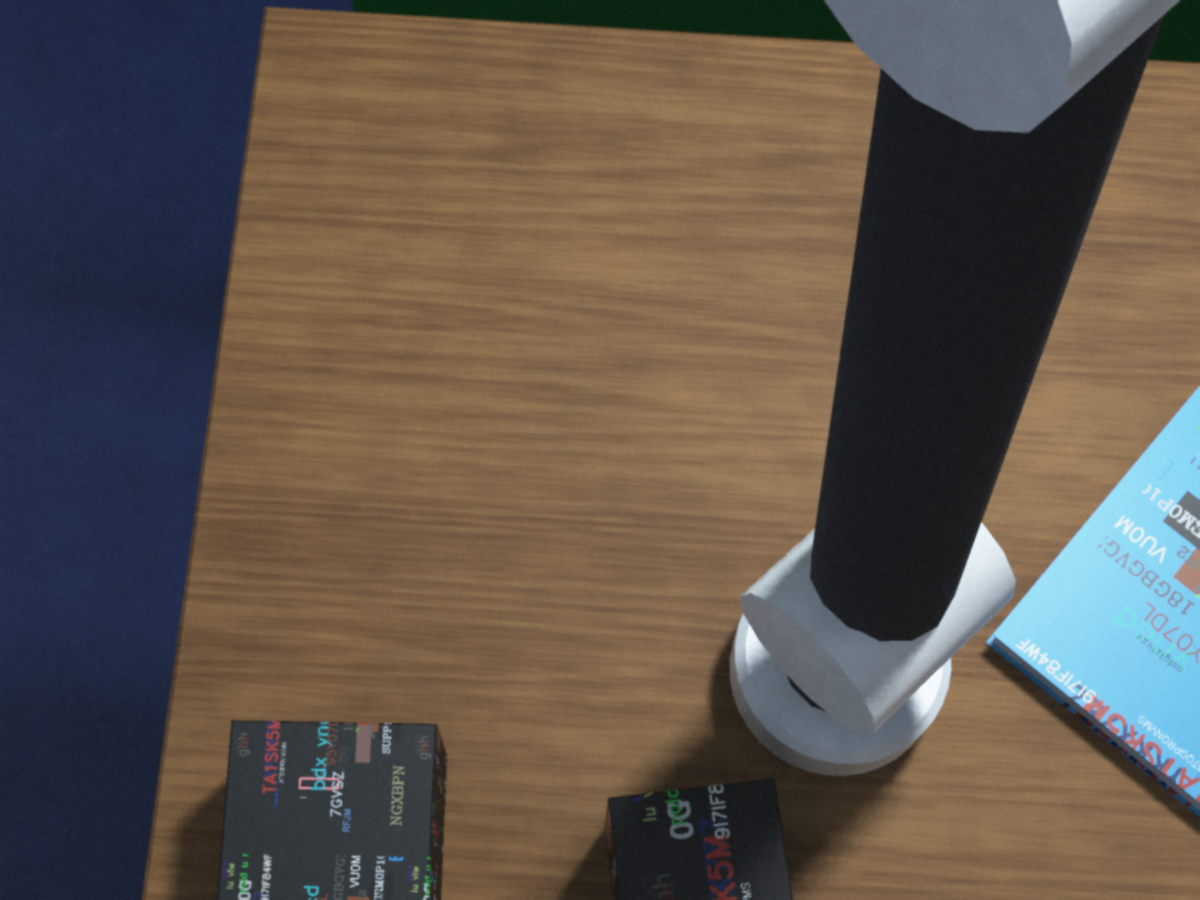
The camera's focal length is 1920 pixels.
Guess how far point (768, 158) is from the lens. No need to be exact. Answer: Somewhere near 884 mm.
Less than 400 mm from the camera: is that where point (1065, 546) is? Answer: nope
Where along the depth axis is point (480, 563), counting from the camera? No need to be exact. Answer: The camera is 817 mm from point (480, 563).
